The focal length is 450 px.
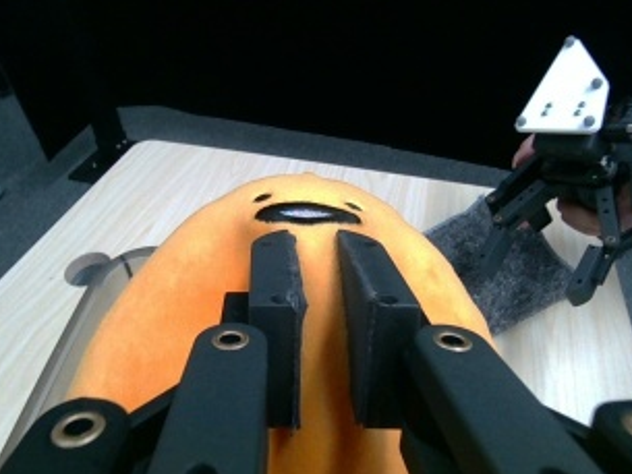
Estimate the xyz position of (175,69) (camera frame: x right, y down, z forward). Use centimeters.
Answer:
(-47.7, -56.6, 147.7)

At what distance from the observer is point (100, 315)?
0.890 ft

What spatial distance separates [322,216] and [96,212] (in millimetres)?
497

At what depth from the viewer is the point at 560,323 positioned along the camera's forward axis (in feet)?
1.376

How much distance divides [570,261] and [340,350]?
0.455 metres

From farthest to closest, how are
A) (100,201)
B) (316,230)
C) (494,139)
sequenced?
(494,139) → (100,201) → (316,230)

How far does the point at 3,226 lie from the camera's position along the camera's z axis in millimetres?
1489

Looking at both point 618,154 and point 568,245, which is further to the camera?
point 568,245

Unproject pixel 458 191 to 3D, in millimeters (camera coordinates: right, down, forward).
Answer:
(168, -54, 555)

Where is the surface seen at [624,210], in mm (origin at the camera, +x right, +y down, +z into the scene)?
(214, -19, 333)

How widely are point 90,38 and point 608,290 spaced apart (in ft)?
5.127

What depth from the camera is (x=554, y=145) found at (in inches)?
13.76

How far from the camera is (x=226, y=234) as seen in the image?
0.355 ft

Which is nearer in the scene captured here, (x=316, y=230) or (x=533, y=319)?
(x=316, y=230)

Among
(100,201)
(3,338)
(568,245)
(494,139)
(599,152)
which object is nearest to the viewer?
(599,152)

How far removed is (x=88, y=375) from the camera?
0.304 ft

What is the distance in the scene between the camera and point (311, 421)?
85 mm

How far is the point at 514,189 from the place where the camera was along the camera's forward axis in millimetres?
388

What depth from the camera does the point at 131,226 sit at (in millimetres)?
507

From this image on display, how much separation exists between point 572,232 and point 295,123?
1.032 m

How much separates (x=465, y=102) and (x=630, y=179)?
87.3 centimetres

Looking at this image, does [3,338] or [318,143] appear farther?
[318,143]

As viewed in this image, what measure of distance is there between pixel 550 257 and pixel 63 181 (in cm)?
175.2
